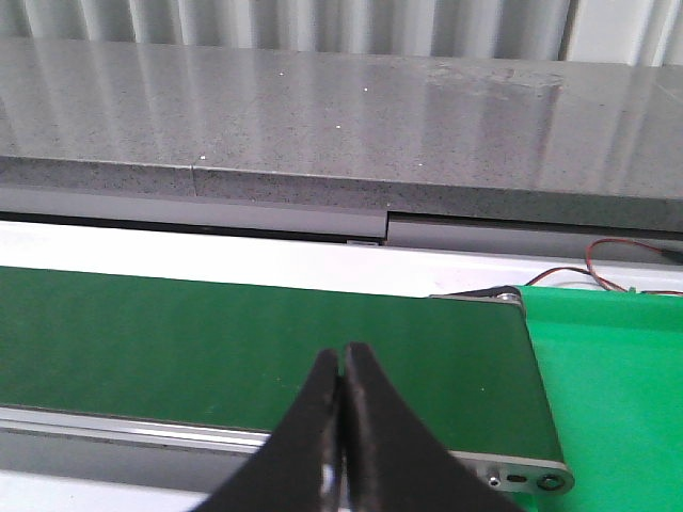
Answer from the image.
closer one (the bright green mat at (x=619, y=385), the spot at pixel (x=311, y=441)) = the spot at pixel (x=311, y=441)
nearer item, the spot at pixel (x=319, y=218) vs the spot at pixel (x=493, y=85) = the spot at pixel (x=319, y=218)
the spot at pixel (x=515, y=306) depth = 436mm
